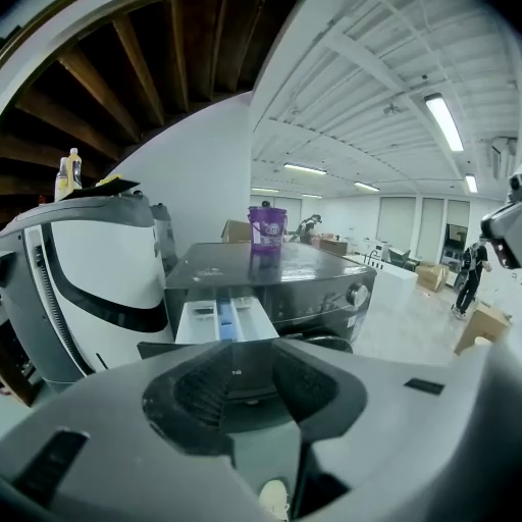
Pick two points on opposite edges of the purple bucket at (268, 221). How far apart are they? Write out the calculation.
Real size ≈ 14.3 cm
Opposite edges: (251, 229), (284, 229)
Size in pixels = 284 - 251 = 33 px
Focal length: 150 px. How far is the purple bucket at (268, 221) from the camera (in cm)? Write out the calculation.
Distance from the camera = focal length × real size / size in pixels = 150 × 14.3 / 33 = 65.0 cm
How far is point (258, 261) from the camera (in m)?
0.485
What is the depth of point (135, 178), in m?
1.237
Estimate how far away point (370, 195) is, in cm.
463.5
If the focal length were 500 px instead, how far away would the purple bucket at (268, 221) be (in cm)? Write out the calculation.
Distance from the camera = focal length × real size / size in pixels = 500 × 14.3 / 33 = 216.7 cm
